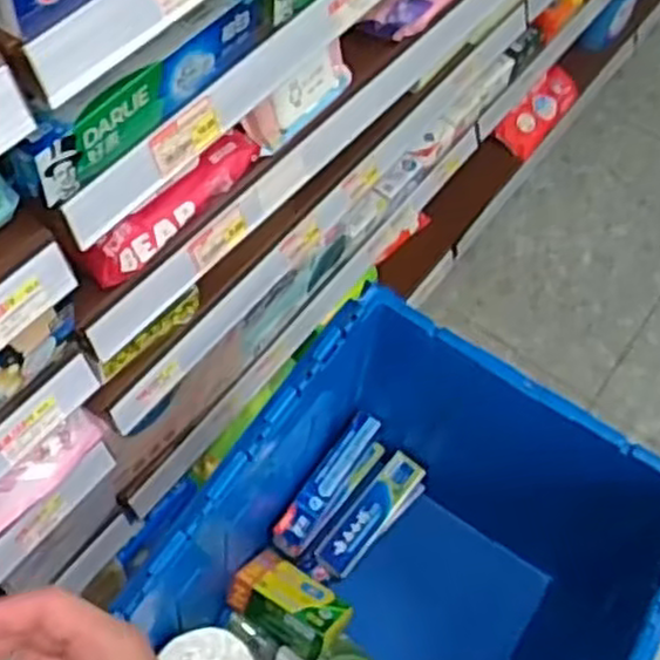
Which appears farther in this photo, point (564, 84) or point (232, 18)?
point (564, 84)

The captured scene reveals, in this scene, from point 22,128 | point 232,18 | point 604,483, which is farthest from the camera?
point 604,483

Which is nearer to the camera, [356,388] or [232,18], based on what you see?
[232,18]

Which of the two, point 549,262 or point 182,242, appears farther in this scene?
point 549,262

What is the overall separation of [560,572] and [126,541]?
0.588m

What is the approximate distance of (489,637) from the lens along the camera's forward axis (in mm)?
1198

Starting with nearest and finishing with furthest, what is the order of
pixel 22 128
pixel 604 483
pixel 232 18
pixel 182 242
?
1. pixel 22 128
2. pixel 232 18
3. pixel 182 242
4. pixel 604 483

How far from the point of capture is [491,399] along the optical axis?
3.517ft

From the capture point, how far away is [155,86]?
0.619 meters

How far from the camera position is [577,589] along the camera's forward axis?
1.108m

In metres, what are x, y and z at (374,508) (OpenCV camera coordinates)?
(0.058, 0.242, 1.203)

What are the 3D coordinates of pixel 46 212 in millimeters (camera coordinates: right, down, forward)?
(-210, -87, 608)

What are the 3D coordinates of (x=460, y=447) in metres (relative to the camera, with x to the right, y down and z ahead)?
(0.170, 0.154, 1.175)

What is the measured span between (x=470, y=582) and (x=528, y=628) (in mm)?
89

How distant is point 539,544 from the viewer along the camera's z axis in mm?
1161

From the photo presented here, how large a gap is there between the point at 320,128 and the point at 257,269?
0.661 ft

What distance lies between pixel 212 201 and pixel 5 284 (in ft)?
0.852

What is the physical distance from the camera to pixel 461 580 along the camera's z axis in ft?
3.990

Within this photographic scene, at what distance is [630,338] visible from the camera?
2.208 metres

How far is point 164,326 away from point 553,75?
5.278 ft

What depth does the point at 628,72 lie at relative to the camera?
254.7 cm

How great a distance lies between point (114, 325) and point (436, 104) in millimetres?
731

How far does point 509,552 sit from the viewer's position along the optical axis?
3.962 ft
